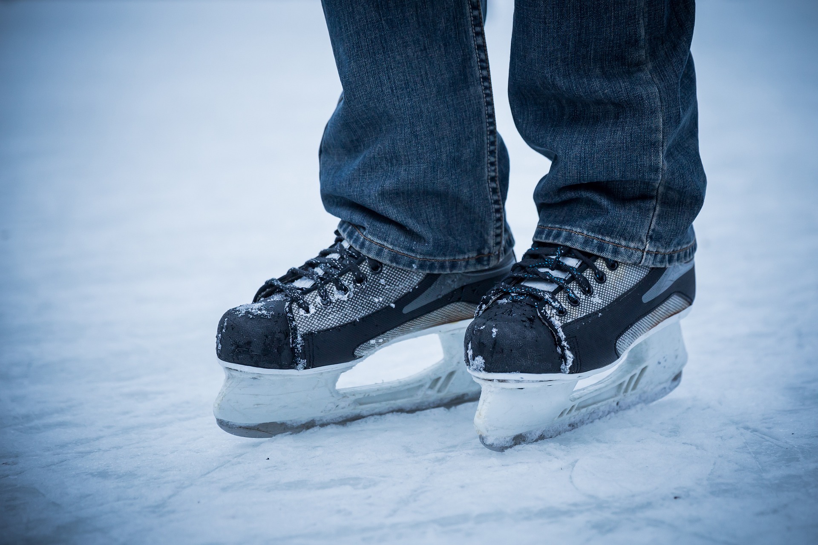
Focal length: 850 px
Tell me which of the skate blade @ (334, 403) and the black toe cap @ (511, 342) is more distant from the lens. I'd go with the skate blade.
How far away from the viewer does the ice skate @ (338, 337) sit in centimeters? 77.4 cm or so.
